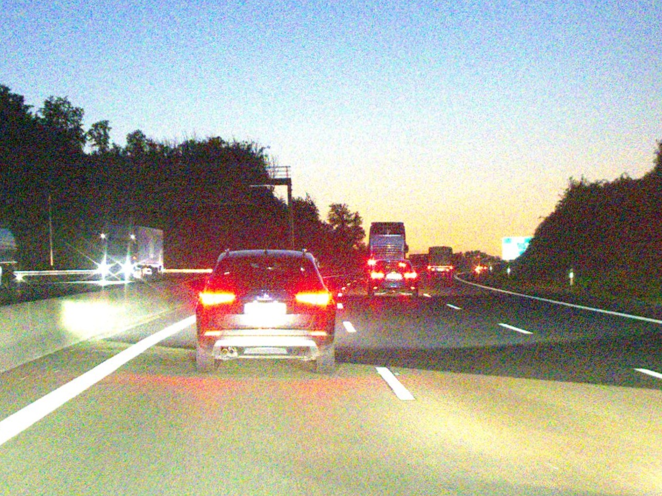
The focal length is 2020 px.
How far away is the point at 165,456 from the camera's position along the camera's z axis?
15.3 m

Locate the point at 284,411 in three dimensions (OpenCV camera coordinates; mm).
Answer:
(-458, 1601, 19896)

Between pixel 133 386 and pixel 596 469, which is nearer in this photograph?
pixel 596 469

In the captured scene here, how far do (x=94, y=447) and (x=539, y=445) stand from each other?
3.64 m

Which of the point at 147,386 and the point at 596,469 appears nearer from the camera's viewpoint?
the point at 596,469

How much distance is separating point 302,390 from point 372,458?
760cm

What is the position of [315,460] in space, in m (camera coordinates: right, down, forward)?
(-0.11, 1.58, 15.10)

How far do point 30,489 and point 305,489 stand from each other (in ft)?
5.96

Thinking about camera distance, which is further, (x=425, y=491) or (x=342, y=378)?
(x=342, y=378)

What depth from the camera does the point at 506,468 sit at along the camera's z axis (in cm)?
1474

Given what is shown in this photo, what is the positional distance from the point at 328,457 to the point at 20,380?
901 cm

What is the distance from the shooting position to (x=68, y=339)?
102ft

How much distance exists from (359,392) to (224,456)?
7232 mm

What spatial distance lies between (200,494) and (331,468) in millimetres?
1882

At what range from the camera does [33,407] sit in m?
19.5

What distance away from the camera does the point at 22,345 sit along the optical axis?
26499 millimetres

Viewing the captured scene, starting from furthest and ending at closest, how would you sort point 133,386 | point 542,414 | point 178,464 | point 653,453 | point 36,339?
point 36,339 > point 133,386 > point 542,414 > point 653,453 > point 178,464

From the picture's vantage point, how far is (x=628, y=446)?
54.1 ft

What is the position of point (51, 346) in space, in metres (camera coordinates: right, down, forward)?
(-4.01, 1.40, 28.81)

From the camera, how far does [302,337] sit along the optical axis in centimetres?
2306

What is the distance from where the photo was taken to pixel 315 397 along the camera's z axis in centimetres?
2199

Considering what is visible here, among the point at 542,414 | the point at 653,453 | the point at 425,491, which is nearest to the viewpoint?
the point at 425,491

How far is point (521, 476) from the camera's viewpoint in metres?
14.3
